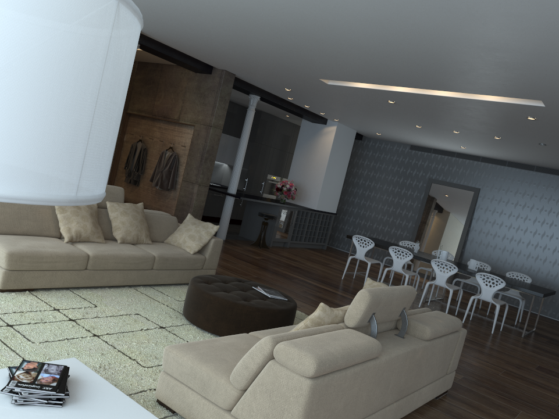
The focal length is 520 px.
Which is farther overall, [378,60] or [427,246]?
[427,246]

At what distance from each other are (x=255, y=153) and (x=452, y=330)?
9655mm

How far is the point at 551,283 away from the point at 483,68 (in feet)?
23.4

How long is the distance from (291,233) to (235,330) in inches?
278

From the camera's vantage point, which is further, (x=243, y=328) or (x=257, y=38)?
(x=257, y=38)

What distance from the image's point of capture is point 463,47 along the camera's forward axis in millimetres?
4625

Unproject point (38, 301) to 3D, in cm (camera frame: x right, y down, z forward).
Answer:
(-199, 76, 423)

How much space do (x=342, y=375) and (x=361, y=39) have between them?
141 inches

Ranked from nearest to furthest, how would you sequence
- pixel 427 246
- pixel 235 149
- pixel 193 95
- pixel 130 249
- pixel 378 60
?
1. pixel 130 249
2. pixel 378 60
3. pixel 193 95
4. pixel 427 246
5. pixel 235 149

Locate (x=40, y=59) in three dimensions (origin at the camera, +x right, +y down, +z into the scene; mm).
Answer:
(-346, -217, 743)

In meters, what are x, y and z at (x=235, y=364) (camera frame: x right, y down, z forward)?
(-0.25, 0.88, 2.93)

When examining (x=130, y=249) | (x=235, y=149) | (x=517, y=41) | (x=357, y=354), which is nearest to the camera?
(x=357, y=354)

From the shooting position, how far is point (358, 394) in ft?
9.48

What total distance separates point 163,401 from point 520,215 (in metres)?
9.98

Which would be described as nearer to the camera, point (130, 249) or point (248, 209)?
point (130, 249)

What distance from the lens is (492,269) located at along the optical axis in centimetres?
1126

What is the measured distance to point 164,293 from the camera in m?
5.36

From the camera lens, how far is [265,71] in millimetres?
7938

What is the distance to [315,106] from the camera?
10235 millimetres

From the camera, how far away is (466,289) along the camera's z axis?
37.9 ft

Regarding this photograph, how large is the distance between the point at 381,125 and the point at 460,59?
5683 mm

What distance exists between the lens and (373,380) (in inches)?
119

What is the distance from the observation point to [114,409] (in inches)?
99.2
